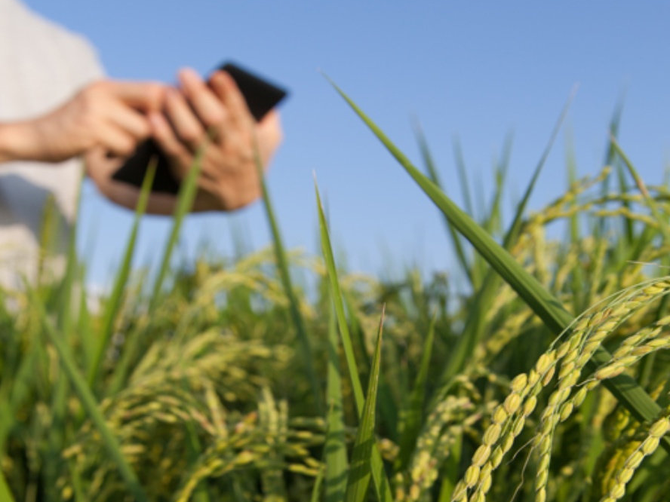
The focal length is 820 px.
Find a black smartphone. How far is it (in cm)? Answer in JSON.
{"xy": [151, 151], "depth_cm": 79.2}
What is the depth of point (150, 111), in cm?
75.0
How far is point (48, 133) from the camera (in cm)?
71.5
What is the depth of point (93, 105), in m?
0.699
